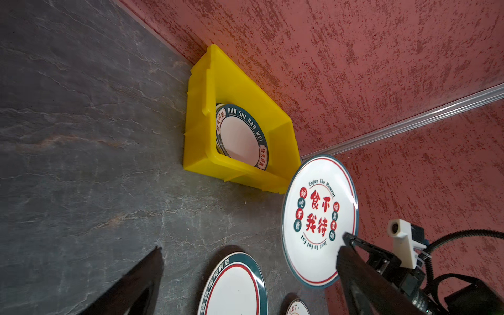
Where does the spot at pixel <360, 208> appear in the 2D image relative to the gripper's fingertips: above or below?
Above.
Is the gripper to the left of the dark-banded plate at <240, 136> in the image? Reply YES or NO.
NO.
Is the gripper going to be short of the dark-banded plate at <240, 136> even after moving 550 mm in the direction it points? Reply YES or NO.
NO.
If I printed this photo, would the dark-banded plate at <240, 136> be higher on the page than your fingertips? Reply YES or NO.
YES.
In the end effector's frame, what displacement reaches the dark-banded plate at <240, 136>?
Left: 24 mm; down: 74 mm; forward: 361 mm.
